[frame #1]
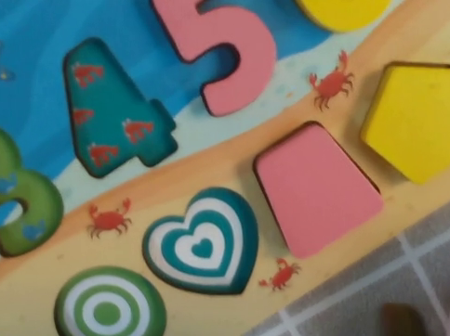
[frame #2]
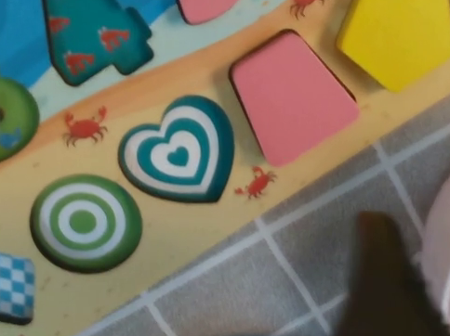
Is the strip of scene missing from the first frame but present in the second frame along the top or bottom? bottom
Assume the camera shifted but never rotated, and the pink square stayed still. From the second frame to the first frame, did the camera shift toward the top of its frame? yes
